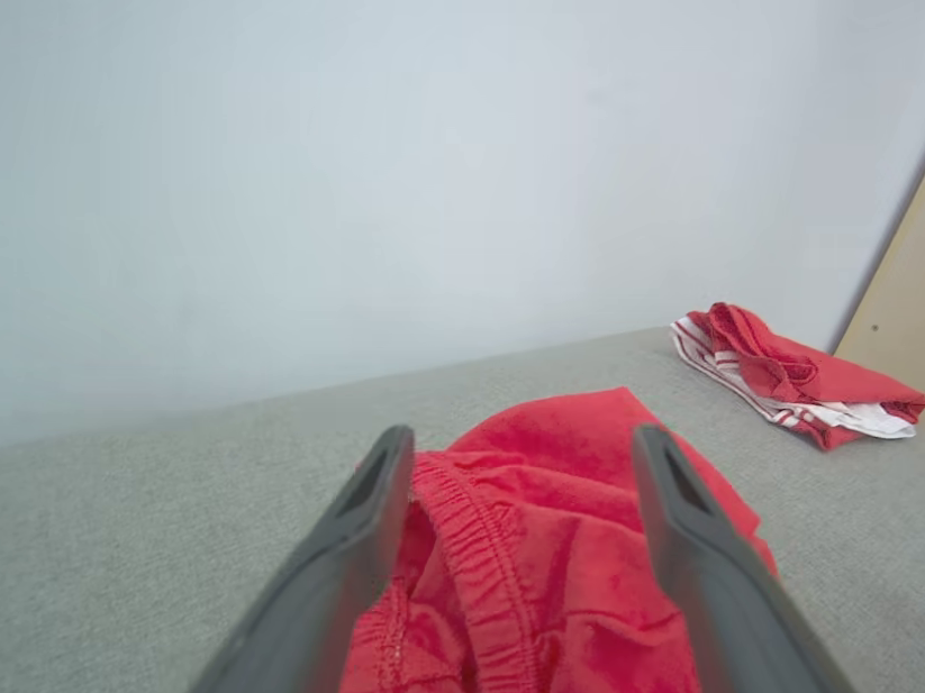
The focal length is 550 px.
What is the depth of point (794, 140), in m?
0.700
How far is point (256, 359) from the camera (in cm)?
45.4
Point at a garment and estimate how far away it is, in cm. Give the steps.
Location: (813, 391)
Endpoints: (671, 326), (907, 436)
Apparent size = √((907 - 671)² + (436 - 326)²) = 260 px
Actual size ≈ 20.0 cm
Distance from the camera = focal length · actual size / apparent size = 550 · 20.0 / 260 = 42.3 cm
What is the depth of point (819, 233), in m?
0.838
